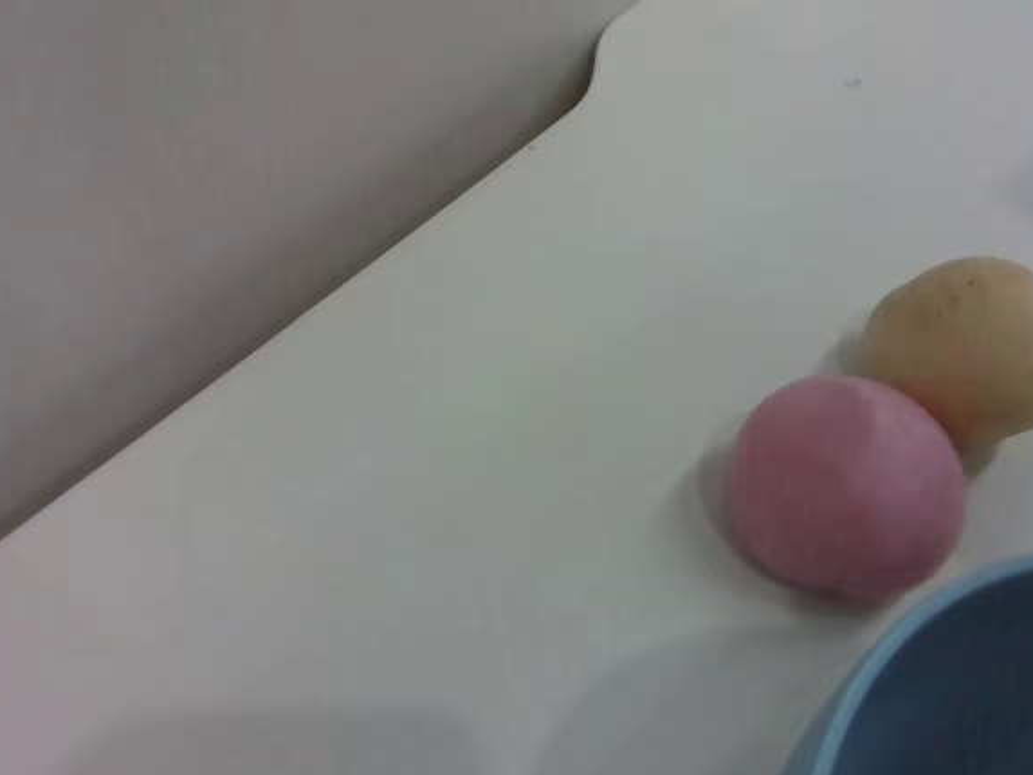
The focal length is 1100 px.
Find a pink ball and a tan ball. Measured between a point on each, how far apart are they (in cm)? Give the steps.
Pink ball: at (846, 482), depth ~ 28.8 cm
Tan ball: at (959, 337), depth ~ 31.8 cm
Offset in the image plane ~ 5.9 cm
Depth offset = 31.8 - 28.8 = 3.0 cm
Distance = sqrt(offset in the image plane**2 + depth offset**2) = sqrt(5.9**2 + 3.0**2) = 6.6 cm
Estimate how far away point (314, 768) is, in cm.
28.3
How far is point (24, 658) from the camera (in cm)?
30.2
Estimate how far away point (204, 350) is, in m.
0.394
